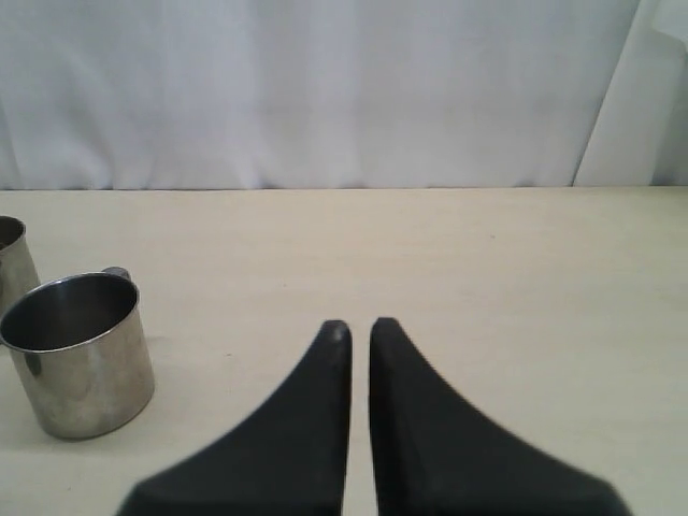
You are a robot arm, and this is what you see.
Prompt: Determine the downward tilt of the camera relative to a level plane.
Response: 31°

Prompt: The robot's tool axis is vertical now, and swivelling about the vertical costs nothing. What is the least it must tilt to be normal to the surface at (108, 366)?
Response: 87°

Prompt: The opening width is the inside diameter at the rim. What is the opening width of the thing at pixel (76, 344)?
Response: 3.1 inches

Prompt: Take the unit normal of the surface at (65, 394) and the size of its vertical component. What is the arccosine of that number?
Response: 86°

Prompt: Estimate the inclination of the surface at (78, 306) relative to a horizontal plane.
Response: 83°

